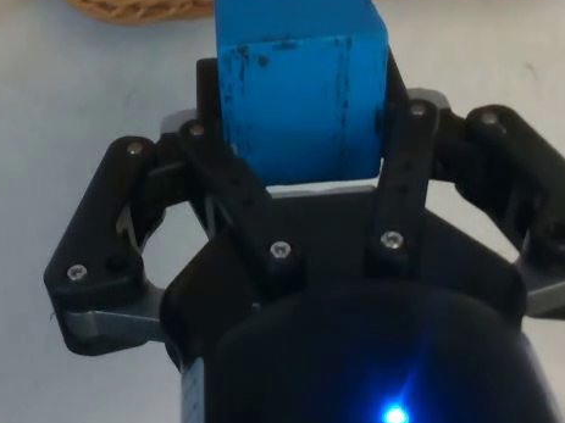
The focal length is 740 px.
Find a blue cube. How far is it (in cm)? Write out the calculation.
Pixel: (303, 46)
Edge pixels: (219, 88), (386, 76)
Span in the image = √((386 − 219)² + (88 − 76)²) = 167 px
Physical span ≈ 4.2 cm
Distance = focal length × physical span ÷ span in the image = 740 × 4.2 ÷ 167 = 18.6 cm
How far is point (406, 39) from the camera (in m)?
0.41
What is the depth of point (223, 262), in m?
0.15
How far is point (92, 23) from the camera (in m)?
0.40
